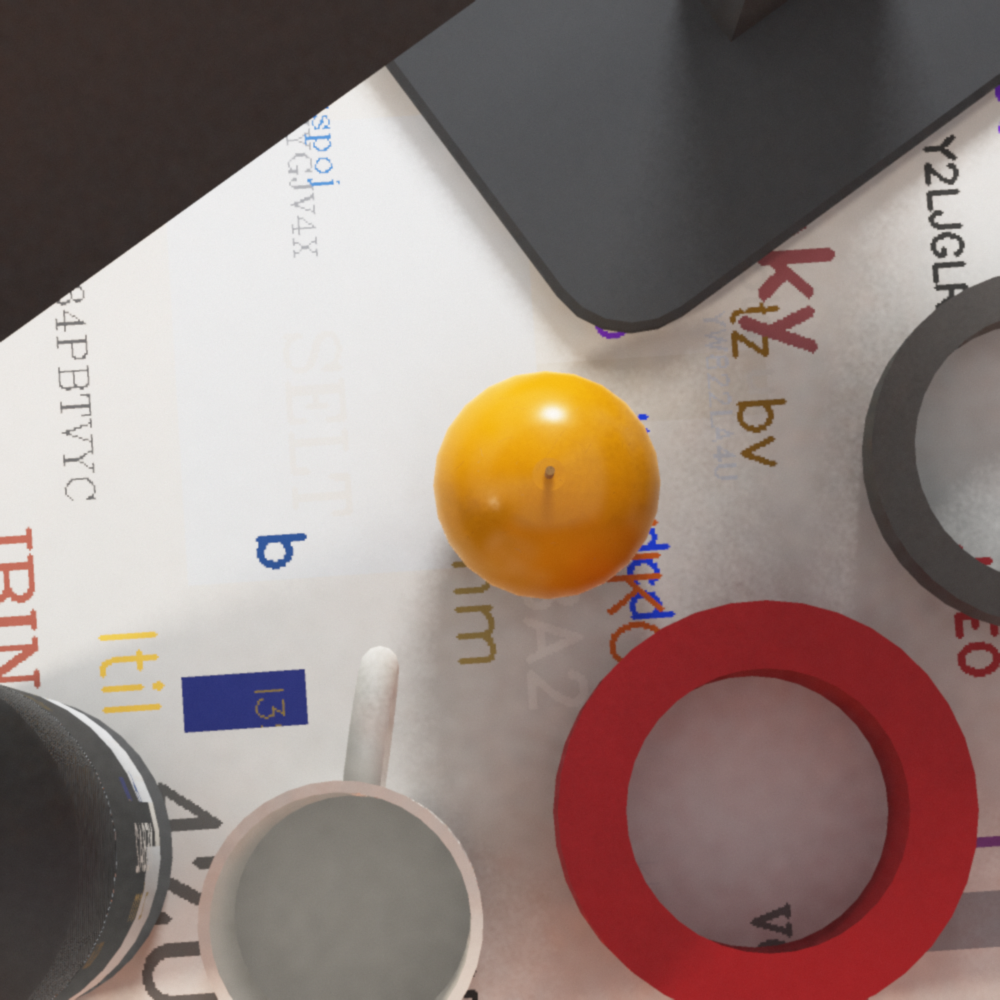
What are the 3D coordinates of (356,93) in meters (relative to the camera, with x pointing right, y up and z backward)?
(-0.041, 0.117, -0.974)

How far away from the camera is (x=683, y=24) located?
96.7cm

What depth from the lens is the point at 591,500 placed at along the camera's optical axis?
90.8 cm

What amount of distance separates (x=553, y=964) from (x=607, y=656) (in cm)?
8.8

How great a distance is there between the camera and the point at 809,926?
0.953 m

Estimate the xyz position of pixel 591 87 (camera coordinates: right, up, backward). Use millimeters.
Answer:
(26, 117, -965)

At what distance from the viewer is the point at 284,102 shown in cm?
79.4

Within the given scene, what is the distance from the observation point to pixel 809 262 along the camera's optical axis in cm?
97.1

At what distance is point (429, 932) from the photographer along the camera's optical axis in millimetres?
948

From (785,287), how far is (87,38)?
370 mm

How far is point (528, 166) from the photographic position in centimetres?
96.3

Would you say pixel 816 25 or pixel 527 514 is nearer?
pixel 527 514

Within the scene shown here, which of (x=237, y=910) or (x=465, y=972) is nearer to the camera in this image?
(x=465, y=972)

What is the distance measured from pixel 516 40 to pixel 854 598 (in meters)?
0.185

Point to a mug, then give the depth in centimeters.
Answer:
(343, 883), 94.9 centimeters

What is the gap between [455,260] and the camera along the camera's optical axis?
0.970m

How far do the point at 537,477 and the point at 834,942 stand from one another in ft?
0.482
